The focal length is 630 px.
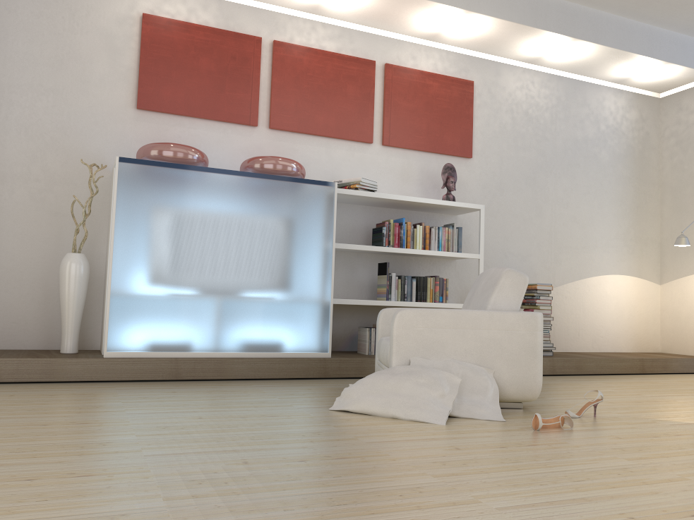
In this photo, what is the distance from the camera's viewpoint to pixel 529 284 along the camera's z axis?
6158mm

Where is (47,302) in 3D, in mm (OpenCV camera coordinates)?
(-2275, 322, 4755)

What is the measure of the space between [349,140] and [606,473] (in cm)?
409

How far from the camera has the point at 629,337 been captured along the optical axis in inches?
279

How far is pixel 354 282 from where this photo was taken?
5.77m

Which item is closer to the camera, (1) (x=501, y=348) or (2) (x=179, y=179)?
(1) (x=501, y=348)

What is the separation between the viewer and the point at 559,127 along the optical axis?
684cm

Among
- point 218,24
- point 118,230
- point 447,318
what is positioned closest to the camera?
point 447,318

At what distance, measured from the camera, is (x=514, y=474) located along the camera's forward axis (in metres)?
2.22

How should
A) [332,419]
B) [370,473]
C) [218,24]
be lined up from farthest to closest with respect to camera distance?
1. [218,24]
2. [332,419]
3. [370,473]

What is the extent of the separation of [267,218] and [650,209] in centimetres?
488

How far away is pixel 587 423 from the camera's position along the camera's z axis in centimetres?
331

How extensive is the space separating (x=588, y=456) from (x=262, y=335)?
2.70m

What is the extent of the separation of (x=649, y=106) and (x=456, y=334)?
5302mm

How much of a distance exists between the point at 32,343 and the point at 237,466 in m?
3.19

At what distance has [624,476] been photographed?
2.25m

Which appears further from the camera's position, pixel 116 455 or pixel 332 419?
pixel 332 419

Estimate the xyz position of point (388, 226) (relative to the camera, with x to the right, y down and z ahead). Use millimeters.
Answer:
(366, -292, 5507)

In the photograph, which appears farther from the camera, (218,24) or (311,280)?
(218,24)

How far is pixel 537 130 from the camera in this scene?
6.72 metres

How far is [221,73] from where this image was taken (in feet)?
17.5

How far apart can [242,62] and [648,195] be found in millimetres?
4908

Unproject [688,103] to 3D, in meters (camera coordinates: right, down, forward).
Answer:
(3.88, -1.78, 7.12)
